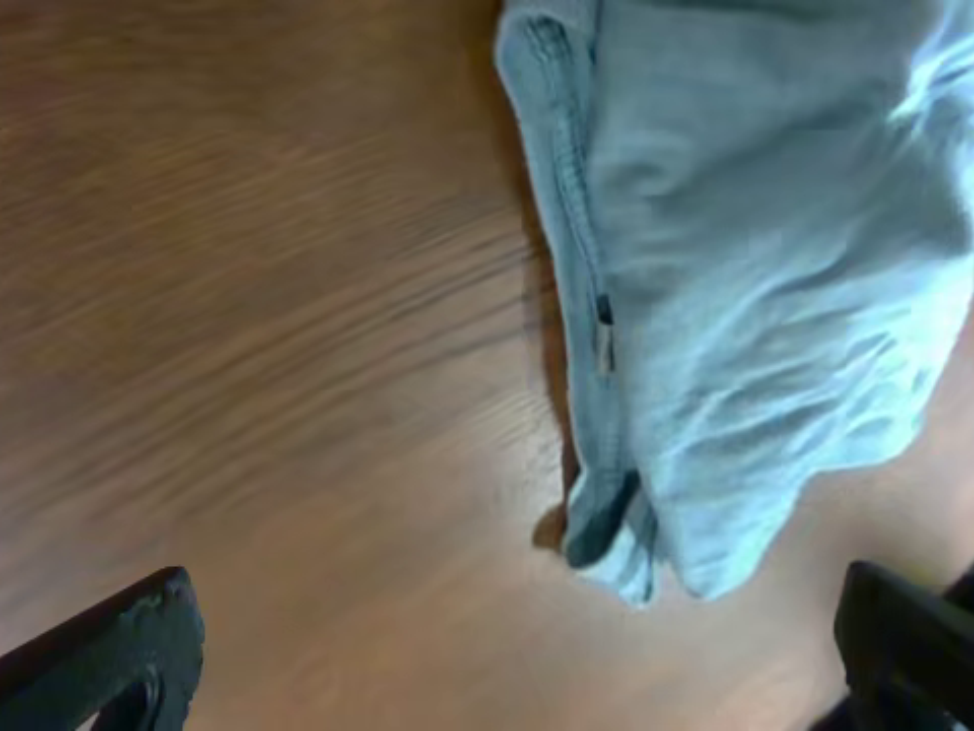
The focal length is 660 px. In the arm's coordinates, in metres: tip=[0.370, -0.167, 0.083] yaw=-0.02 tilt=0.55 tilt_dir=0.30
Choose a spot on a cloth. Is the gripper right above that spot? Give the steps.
Cloth: pixel (757, 133)
Spot straight below the gripper: (340, 402)
Error right in the image ≈ 0.119 m
Error up in the image ≈ 0.070 m
Image right, in the arm's axes = (cos(yaw), sin(yaw)) = (cos(-0.02), sin(-0.02)) = (1.000, -0.020)
Image up, in the arm's axes = (-sin(yaw), cos(yaw)) = (0.020, 1.000)
Move = error right × image right + error up × image up = 0.119 × (1.000, -0.020) + 0.070 × (0.020, 1.000) = (0.120, 0.068) m
New position = tip + move = (0.370, -0.167) + (0.120, 0.068) = (0.490, -0.099) m
Distance to move = √(0.120² + 0.068²) = 0.138 m
Lined up (within 0.02 m)? 0.138 ≥ 0.02, so no
